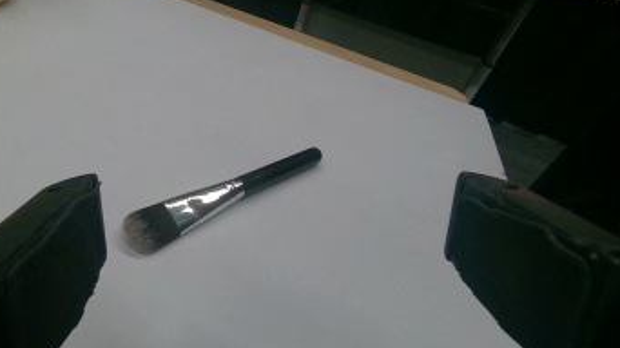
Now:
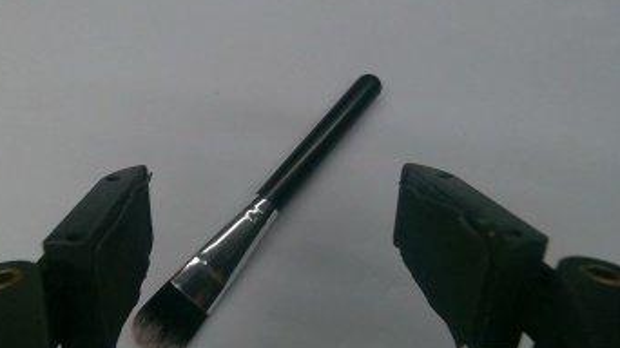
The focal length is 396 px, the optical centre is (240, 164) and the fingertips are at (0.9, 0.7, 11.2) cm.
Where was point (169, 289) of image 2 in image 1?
[159, 205]
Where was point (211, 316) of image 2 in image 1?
[183, 237]
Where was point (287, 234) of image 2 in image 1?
[244, 216]
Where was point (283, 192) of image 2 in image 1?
[252, 183]
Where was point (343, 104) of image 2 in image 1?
[296, 156]
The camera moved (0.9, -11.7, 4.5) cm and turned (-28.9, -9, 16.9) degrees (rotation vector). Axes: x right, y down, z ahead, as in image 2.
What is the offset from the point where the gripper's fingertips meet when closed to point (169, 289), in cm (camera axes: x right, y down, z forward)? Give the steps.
Match in image 1: (159, 205)
Lens distortion: small
With the camera's turn undone = (159, 205) rotated by (28.9, 9, -16.9) degrees = (205, 14)
Shift in y = 14 - 289 = -275 px
Pixels from centre = 14 - 164 = -150 px
Depth = (focal length * move down - pixels from centre * move ahead) / shift = (396 * (-11.7) - (-150) * 4.5) / (-275) = (-4633.2 - (-675)) / (-275) = -3958.2 / (-275) = 14.4 cm
Right of the camera = (x - centre x) * depth / focal length = (169 - 240) * 14.4 / 396 = -2.6 cm
Down from the camera = (y - centre y) * depth / focal length = (289 - 164) * 14.4 / 396 = 4.5 cm
Offset = (right, down, depth) - fingertips = (-2.6, 4.5, 14.4) - (0.9, 0.7, 11.2) = (-3.5, 3.8, 3.2) cm
Would closing now pinch that exact spot? no
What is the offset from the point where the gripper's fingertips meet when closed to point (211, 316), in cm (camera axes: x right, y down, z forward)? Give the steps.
Match in image 1: (183, 237)
Lens distortion: small
With the camera's turn undone = (183, 237) rotated by (28.9, 9, -16.9) degrees = (239, 39)
Shift in y = 39 - 316 = -277 px
Pixels from centre = 39 - 164 = -125 px
Depth = (focal length * move down - pixels from centre * move ahead) / shift = (396 * (-11.7) - (-125) * 4.5) / (-277) = (-4633.2 - (-562.5)) / (-277) = -4070.7 / (-277) = 14.7 cm
Right of the camera = (x - centre x) * depth / focal length = (211 - 240) * 14.7 / 396 = -1.1 cm
Down from the camera = (y - centre y) * depth / focal length = (316 - 164) * 14.7 / 396 = 5.6 cm
Offset = (right, down, depth) - fingertips = (-1.1, 5.6, 14.7) - (0.9, 0.7, 11.2) = (-2.0, 4.9, 3.5) cm
Would closing now pinch that exact spot? no
